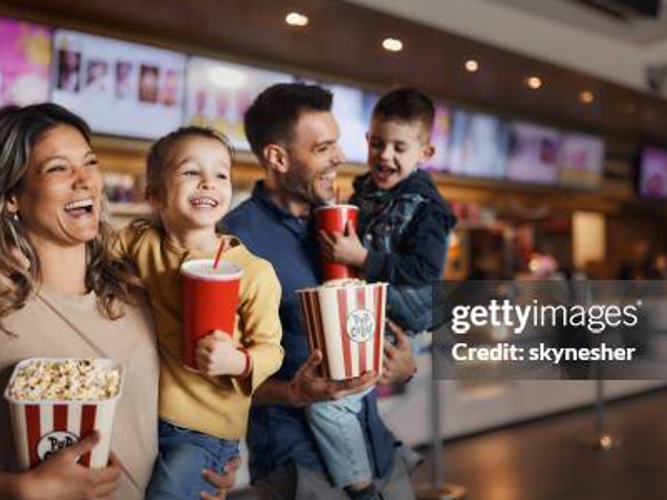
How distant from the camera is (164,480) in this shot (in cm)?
123

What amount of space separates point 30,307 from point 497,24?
4829mm

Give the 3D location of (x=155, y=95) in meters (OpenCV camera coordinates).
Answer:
(-1.16, -1.00, 5.22)

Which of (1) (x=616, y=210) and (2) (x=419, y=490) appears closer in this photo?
(2) (x=419, y=490)

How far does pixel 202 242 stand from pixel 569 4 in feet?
17.8

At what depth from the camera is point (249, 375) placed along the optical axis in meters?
1.26

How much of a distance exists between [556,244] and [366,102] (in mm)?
3907

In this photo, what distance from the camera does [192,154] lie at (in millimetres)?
1314

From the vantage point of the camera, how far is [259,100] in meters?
1.58

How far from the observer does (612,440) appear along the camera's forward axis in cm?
549

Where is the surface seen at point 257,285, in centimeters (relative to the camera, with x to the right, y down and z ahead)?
(-12, 6, 132)

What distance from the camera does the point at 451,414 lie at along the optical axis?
546 cm

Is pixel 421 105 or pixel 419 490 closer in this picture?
pixel 421 105

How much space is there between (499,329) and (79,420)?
109 centimetres

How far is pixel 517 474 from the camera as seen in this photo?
4729 mm

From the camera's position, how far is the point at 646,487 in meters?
4.44

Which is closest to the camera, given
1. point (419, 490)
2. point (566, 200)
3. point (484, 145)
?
point (419, 490)

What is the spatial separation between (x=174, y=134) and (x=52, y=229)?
262 millimetres

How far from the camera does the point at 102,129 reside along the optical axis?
4.98 metres

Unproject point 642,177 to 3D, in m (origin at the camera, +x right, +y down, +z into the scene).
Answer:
(3.72, -0.87, 9.64)

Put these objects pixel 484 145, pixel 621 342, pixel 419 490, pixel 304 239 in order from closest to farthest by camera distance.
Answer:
pixel 304 239 → pixel 621 342 → pixel 419 490 → pixel 484 145

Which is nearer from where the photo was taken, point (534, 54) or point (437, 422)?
point (437, 422)

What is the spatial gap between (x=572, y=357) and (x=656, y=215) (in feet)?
30.9
